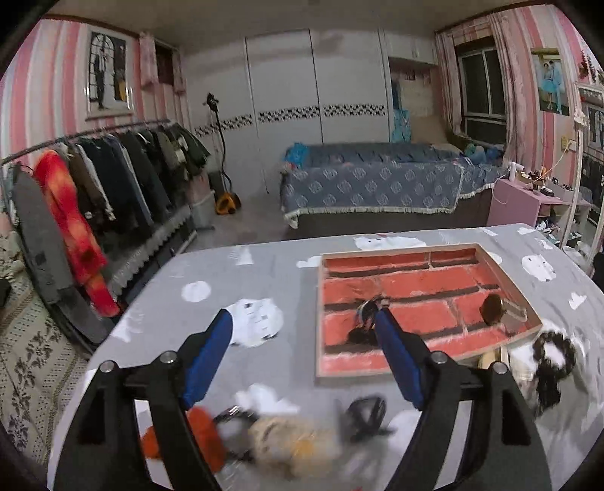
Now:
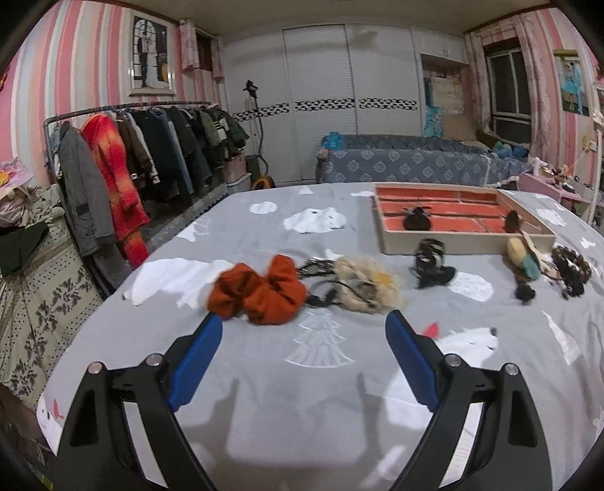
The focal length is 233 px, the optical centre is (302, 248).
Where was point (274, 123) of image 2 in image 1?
[236, 137]
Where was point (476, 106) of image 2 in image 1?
[447, 107]
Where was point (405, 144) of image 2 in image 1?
[373, 152]
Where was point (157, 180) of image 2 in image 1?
[112, 217]
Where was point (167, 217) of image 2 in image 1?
[129, 248]
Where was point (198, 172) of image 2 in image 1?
[157, 197]
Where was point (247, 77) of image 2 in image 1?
[208, 90]
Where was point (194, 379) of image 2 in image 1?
on the gripper
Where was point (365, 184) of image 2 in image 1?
[315, 244]
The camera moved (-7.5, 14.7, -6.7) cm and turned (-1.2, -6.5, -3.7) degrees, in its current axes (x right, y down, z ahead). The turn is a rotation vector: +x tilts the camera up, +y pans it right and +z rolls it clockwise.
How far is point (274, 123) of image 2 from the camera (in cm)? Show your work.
Same point in image 1: (236, 137)
Lens distortion: too large to triangulate
Estimated depth ≈ 313.6 cm
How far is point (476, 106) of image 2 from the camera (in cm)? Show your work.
Same point in image 1: (447, 107)
Lens distortion: too large to triangulate
Estimated depth ≈ 222.2 cm
